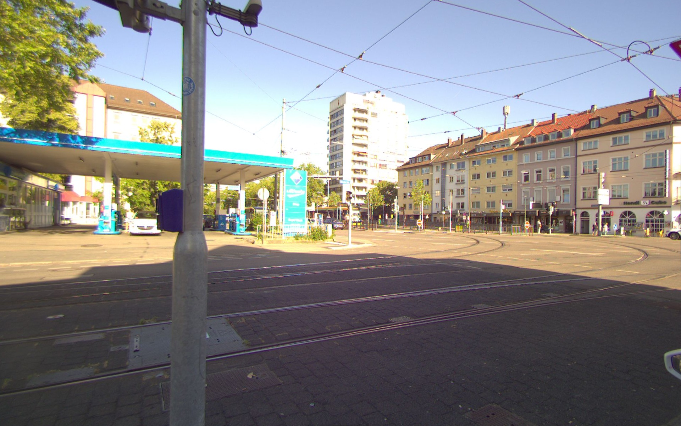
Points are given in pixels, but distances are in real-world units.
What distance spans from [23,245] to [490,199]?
68.6 meters

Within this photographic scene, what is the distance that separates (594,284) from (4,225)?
26.6m

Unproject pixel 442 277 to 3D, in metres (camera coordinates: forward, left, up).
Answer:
(7.92, -2.26, -1.34)

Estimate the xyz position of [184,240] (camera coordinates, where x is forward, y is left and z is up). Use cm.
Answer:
(1745, 794, -121)

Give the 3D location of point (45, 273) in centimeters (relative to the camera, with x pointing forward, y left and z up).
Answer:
(782, 666, -126)

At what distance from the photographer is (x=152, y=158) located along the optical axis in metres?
22.3

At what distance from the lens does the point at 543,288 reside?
695 centimetres

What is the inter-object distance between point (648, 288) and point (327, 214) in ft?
163

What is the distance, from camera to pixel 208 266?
9258mm

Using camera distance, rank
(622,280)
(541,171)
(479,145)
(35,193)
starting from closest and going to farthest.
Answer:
(622,280), (35,193), (541,171), (479,145)

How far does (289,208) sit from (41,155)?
1645cm

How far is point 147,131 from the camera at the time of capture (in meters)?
50.9

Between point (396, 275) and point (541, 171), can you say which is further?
point (541, 171)

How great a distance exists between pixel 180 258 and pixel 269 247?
5.01 m

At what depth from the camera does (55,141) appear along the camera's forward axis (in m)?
17.7

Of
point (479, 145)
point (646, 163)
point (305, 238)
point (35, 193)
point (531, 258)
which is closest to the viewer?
point (531, 258)

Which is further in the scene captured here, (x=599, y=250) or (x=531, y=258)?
(x=599, y=250)

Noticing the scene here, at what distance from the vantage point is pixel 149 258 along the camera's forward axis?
38.2ft

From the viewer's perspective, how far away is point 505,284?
288 inches

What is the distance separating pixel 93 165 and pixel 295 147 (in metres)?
15.4

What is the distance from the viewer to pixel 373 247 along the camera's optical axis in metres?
15.9

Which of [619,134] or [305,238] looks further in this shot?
[619,134]

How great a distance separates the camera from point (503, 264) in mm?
10461
